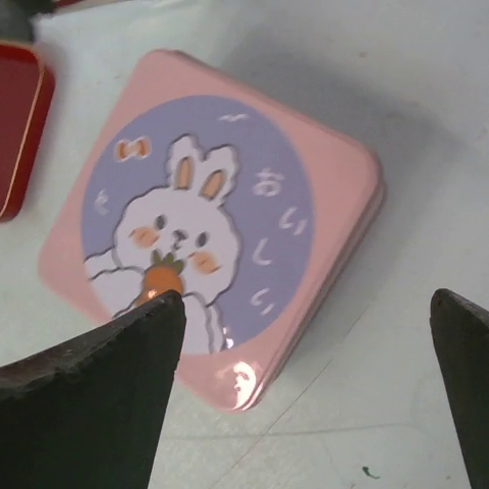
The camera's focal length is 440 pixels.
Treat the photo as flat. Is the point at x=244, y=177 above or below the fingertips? Above
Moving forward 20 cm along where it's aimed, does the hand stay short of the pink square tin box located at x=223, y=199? No
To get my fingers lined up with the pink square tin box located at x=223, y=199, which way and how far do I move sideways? Left 5.1 cm
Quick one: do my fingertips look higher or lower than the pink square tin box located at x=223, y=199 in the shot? Lower
